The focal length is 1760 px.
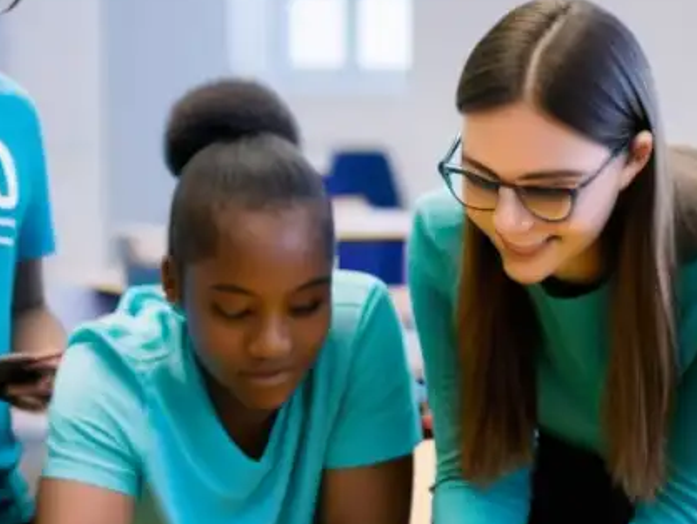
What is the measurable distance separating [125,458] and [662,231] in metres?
0.64

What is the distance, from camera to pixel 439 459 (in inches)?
80.2

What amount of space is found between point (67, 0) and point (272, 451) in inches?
282

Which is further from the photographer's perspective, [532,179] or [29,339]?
[29,339]

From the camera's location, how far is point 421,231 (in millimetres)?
2009

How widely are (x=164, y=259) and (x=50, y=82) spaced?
712 cm

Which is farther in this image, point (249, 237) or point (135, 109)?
point (135, 109)

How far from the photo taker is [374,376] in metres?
2.06

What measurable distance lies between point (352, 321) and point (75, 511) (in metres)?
0.39

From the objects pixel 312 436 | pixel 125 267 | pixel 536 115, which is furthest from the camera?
pixel 125 267

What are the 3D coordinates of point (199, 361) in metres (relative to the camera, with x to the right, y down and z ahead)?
(-0.17, 0.11, 2.03)

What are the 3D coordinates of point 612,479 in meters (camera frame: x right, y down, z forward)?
(0.29, 0.24, 1.93)

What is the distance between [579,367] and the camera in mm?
1953

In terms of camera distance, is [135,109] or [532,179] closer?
[532,179]

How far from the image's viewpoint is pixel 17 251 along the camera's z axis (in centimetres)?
239

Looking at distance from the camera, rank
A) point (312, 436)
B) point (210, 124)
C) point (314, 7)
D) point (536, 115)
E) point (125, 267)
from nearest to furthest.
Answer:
point (536, 115), point (312, 436), point (210, 124), point (125, 267), point (314, 7)

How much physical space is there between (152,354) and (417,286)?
0.32 meters

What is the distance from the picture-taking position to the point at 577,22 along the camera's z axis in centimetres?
176

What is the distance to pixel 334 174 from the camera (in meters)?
7.73

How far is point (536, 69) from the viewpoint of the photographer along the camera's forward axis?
1736 millimetres

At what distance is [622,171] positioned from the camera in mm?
1784

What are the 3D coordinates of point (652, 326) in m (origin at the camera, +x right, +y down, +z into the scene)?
(0.31, 0.07, 1.81)

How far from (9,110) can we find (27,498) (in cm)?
51
